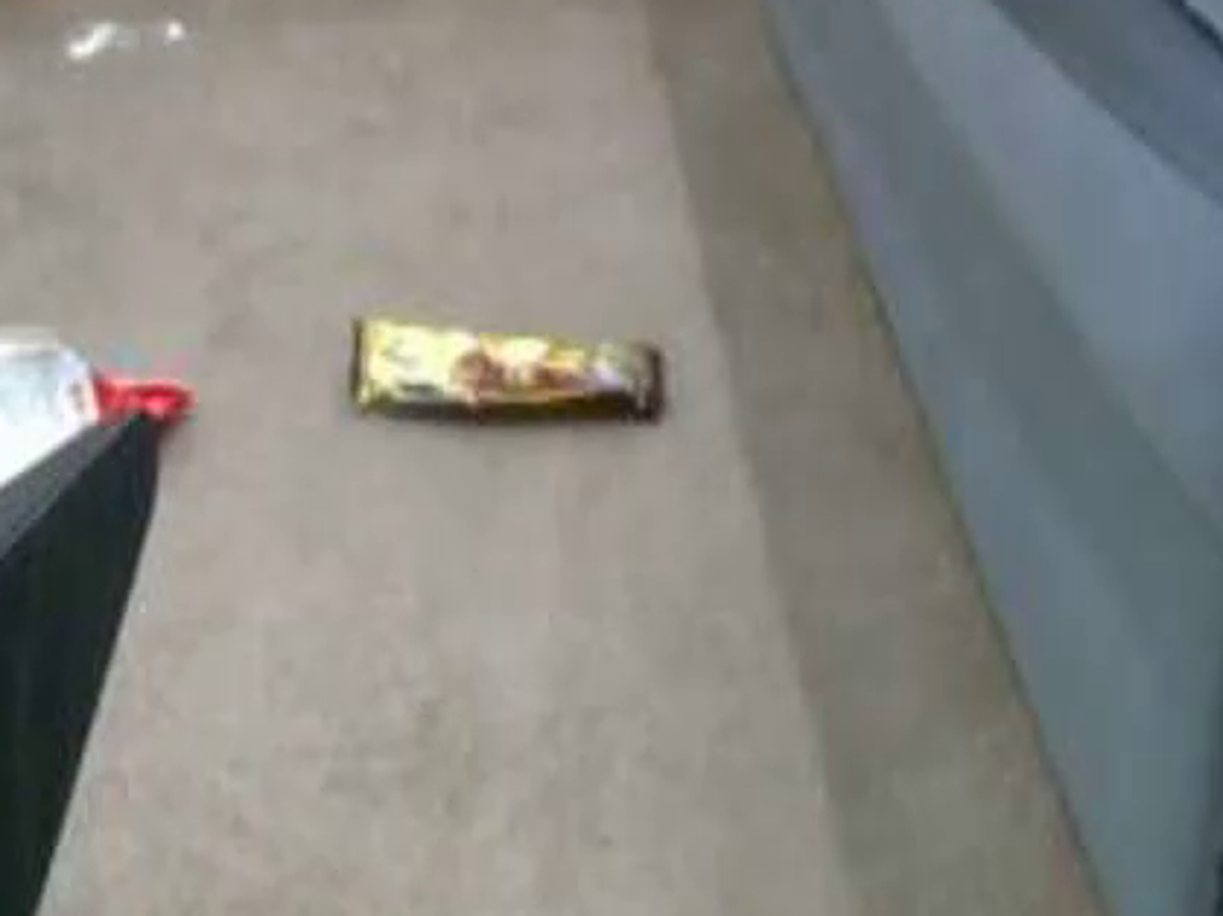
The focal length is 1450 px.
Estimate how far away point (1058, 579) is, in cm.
65.2
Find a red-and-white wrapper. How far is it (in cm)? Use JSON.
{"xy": [21, 389], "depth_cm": 85.8}
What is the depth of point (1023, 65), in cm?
64.9
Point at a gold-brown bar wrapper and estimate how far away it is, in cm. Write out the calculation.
Position in the image: (418, 369)
Endpoints: (356, 364), (662, 378)
Apparent span = √((662 − 356)² + (378 − 364)²) = 306 px
Physical span ≈ 20.0 cm
Distance from the camera = focal length × physical span ÷ apparent span = 1450 × 20.0 ÷ 306 = 94.8 cm
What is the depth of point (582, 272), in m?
1.09
